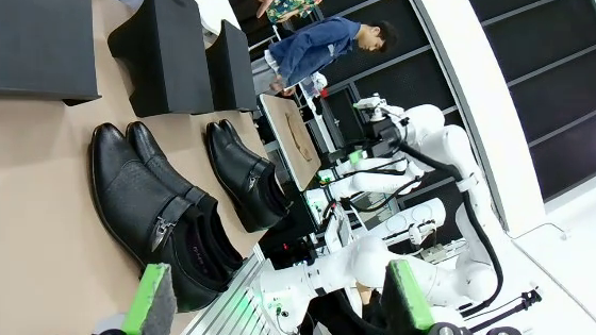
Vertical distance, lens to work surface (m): 0.32
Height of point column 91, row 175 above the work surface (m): 0.00
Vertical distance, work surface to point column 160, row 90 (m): 0.06
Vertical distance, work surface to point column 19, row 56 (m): 0.06
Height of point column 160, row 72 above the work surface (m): 0.07
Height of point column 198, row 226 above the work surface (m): 0.09
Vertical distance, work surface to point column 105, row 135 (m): 0.03
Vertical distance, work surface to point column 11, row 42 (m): 0.07
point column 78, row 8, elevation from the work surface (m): 0.08
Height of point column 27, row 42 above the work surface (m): 0.07
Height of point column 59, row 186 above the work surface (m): 0.00
